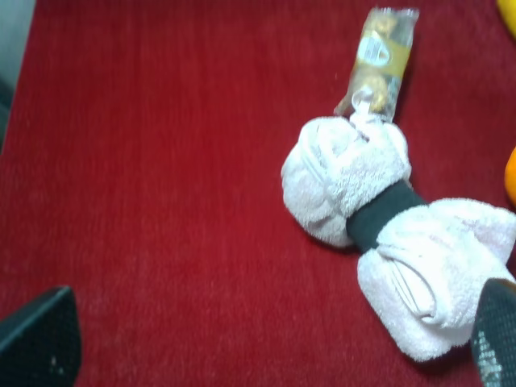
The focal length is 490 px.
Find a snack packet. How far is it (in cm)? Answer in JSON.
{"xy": [388, 31], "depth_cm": 45.5}
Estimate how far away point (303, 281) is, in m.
0.377
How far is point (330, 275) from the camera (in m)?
0.379
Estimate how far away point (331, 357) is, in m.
0.353
